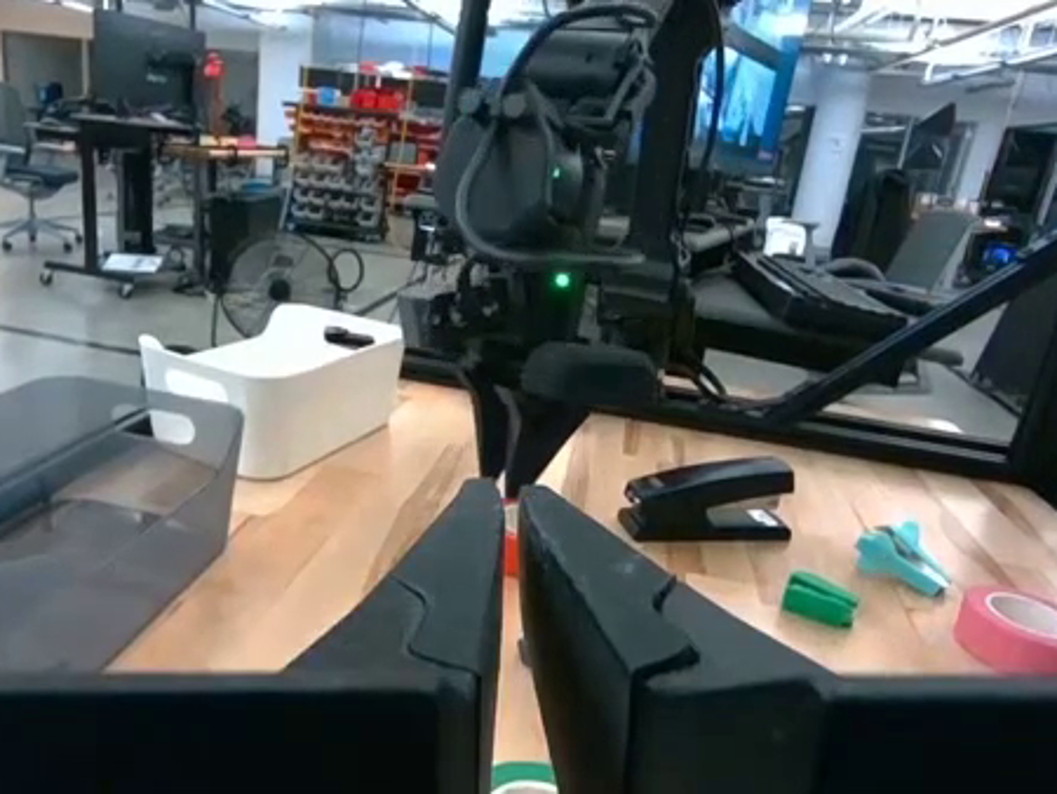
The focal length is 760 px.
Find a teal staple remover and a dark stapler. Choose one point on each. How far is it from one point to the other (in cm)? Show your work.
Teal staple remover: at (891, 553), depth ≈ 51.9 cm
Dark stapler: at (703, 501), depth ≈ 52.9 cm
Offset across the image ≈ 13.2 cm
Depth offset = 52.9 − 51.9 = 1.0 cm
Distance = √(offset across the image² + depth offset²) = √(13.2² + 1.0²) = 13.2 cm
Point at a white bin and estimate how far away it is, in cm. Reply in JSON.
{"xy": [311, 388], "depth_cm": 58.3}
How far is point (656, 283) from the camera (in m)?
0.678
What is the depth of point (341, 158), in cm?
433.7
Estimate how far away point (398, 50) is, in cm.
444.1
